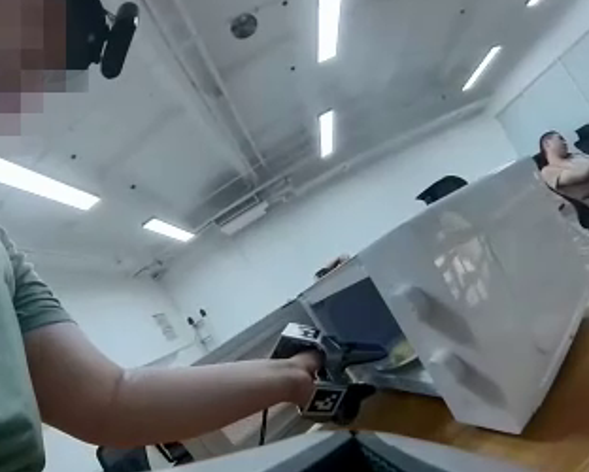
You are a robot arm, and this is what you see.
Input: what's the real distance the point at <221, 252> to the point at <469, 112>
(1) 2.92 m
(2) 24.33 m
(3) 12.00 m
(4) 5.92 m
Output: 4
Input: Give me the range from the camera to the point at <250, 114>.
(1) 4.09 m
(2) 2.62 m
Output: 1
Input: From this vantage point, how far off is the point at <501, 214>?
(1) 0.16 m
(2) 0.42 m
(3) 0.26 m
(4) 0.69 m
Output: 3
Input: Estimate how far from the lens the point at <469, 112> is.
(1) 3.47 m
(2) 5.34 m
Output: 2
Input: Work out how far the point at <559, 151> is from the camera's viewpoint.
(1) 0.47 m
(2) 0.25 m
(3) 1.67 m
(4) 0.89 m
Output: 3
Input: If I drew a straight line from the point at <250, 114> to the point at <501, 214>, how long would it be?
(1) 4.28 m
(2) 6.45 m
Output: 1
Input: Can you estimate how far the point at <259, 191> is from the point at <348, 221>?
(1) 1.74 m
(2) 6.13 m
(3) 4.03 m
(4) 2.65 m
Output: 1
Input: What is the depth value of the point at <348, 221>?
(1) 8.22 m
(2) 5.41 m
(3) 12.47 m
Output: 2
